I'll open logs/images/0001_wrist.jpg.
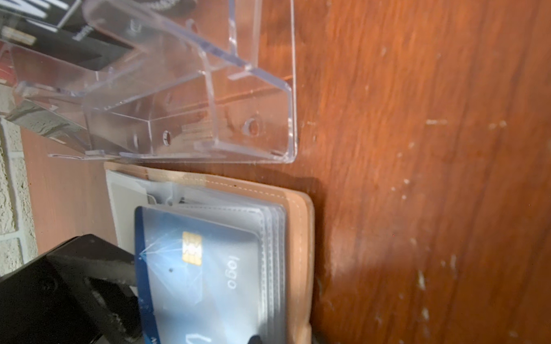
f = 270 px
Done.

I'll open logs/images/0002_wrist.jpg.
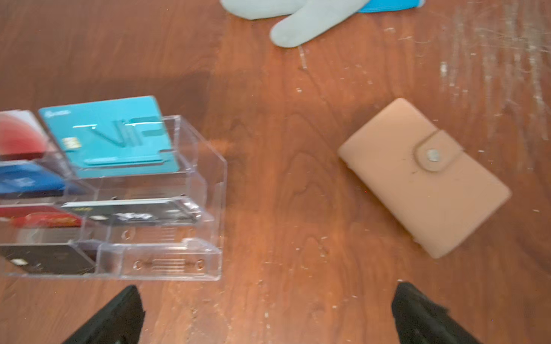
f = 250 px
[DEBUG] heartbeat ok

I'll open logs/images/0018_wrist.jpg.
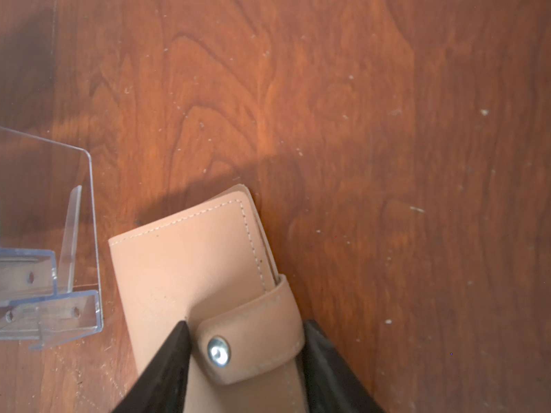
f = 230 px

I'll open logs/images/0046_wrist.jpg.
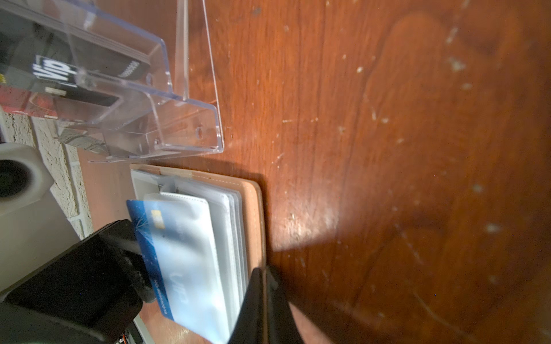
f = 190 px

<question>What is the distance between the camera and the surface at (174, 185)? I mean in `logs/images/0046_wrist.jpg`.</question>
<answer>about 0.130 m</answer>
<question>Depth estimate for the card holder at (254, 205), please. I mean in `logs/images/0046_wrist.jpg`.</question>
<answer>about 0.090 m</answer>
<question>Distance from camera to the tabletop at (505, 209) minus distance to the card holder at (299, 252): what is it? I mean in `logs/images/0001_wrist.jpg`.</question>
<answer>about -0.033 m</answer>
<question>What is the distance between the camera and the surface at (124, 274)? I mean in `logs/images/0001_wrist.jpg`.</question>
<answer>about 0.118 m</answer>
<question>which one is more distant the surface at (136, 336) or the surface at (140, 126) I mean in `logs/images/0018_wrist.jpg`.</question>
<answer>the surface at (140, 126)</answer>
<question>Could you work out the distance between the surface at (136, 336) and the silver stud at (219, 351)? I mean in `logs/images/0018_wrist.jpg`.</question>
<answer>about 0.041 m</answer>
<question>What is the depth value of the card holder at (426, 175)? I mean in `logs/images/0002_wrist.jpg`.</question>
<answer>about 0.205 m</answer>
